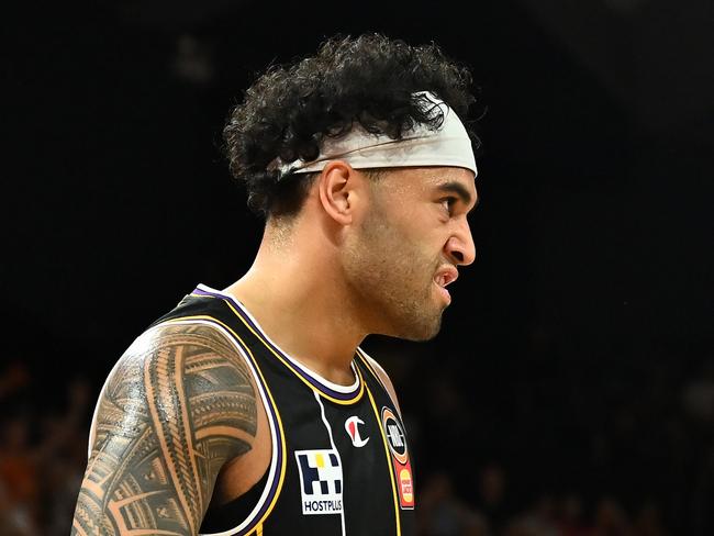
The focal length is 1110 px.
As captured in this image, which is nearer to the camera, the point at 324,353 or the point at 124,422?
the point at 124,422

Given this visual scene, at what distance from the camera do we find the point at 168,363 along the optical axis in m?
1.81

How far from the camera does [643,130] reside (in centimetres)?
805

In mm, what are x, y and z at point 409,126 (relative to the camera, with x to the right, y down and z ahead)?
(101, -273, 2150)

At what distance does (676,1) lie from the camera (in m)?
7.55

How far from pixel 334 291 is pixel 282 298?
0.10m

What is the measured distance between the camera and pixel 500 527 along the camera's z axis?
23.2ft

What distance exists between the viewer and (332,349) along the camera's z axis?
2.15 metres

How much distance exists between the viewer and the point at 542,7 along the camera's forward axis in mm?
7871

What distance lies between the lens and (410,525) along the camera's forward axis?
2.20 m

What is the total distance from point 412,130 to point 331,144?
0.53 ft

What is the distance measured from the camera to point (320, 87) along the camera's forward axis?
2.21 metres

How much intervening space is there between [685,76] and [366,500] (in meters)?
6.48

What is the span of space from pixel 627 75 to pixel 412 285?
6.33 meters

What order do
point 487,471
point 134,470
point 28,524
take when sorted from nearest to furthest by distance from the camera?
point 134,470 → point 28,524 → point 487,471

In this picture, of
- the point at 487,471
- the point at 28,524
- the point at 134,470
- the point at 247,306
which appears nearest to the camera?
the point at 134,470

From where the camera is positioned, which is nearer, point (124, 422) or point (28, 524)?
point (124, 422)

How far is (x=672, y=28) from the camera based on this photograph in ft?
24.6

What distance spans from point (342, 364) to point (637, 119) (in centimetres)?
633

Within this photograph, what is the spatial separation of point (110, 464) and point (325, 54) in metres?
1.03

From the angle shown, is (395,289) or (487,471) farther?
(487,471)

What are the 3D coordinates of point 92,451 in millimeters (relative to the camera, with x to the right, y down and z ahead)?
(-421, 293, 1769)

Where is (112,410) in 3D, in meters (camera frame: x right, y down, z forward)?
(-0.39, 0.23, 1.78)
